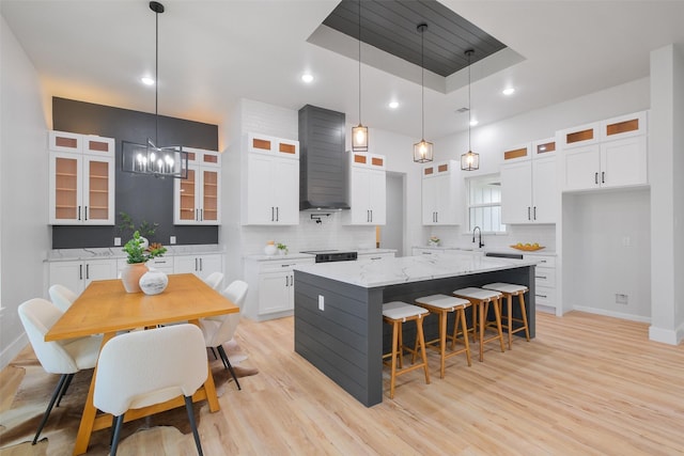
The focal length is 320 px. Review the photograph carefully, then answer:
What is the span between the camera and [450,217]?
651 centimetres

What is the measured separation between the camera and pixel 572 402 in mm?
2414

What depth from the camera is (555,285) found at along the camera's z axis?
4.79 m

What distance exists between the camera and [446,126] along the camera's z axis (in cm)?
646

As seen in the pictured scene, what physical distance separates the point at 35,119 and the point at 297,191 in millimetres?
3370

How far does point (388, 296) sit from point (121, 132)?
5089mm

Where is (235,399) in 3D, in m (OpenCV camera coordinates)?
(-0.82, 1.32, 2.47)

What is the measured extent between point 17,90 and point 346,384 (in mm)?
4470

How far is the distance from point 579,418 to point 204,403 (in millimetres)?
2682

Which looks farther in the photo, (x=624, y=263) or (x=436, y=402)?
(x=624, y=263)

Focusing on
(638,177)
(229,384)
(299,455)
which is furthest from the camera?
(638,177)

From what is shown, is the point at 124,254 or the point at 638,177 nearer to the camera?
the point at 638,177

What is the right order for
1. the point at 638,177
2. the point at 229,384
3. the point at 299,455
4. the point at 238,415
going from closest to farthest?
the point at 299,455 → the point at 238,415 → the point at 229,384 → the point at 638,177

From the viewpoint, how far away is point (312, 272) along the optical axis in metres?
3.01

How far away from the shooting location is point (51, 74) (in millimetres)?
4137

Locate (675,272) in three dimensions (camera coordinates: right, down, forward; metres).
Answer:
(3.82, 0.51, 3.67)

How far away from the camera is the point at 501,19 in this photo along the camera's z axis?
3227mm

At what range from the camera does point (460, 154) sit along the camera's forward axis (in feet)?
22.2

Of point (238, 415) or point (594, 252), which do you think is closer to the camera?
point (238, 415)

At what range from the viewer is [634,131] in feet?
13.5

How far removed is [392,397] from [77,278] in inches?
179

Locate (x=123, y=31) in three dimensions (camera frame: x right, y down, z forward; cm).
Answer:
(-224, -202, 329)

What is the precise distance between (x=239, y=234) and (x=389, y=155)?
358 centimetres
